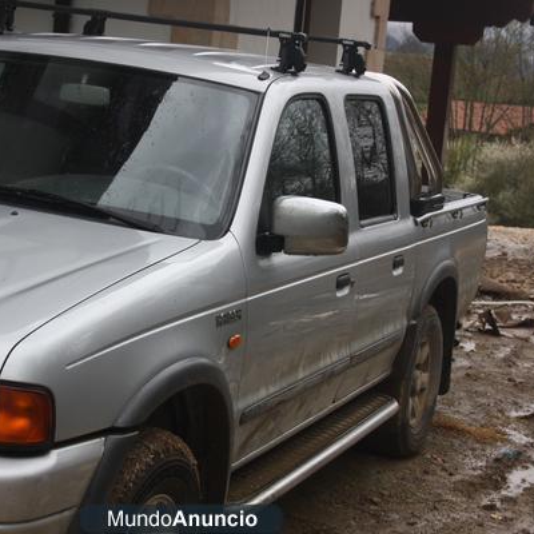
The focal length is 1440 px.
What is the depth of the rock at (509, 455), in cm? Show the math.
Endpoints: (495, 454), (521, 454)
Physical span ~ 14.2 cm
Apparent span = 521 - 495 = 26 px
Depth = focal length * physical span / apparent span = 1440 * 14.2 / 26 = 786.5 cm
